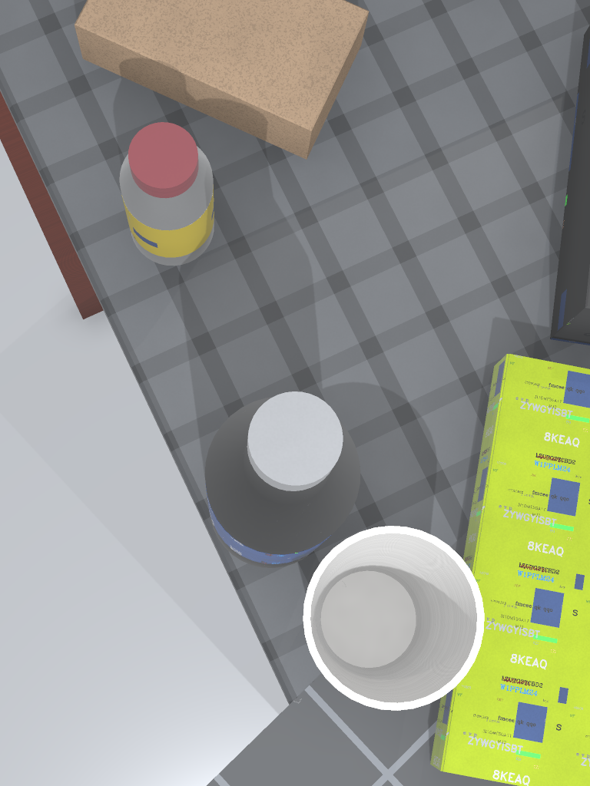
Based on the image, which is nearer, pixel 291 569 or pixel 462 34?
pixel 291 569

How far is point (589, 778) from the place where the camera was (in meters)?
0.595

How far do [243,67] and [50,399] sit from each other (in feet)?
3.012

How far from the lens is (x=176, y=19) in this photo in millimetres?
640

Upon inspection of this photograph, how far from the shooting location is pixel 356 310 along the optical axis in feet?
2.169

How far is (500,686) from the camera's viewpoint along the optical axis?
600mm

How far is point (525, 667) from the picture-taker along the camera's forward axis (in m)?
0.603

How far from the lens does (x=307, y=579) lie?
636mm

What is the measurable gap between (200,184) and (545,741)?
296mm

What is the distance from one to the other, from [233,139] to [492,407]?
19.0 cm

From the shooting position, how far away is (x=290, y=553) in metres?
0.523

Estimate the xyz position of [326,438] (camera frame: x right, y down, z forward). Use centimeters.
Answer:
(1.0, 1.4, 41.5)

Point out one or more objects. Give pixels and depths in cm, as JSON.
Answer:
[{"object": "box", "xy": [233, 57], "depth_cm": 63.8}]

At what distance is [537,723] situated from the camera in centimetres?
59.8

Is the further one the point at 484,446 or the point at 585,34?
the point at 585,34

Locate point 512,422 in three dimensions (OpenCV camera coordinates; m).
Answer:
(0.103, 0.014, 0.623)

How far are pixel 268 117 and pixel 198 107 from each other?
47 mm
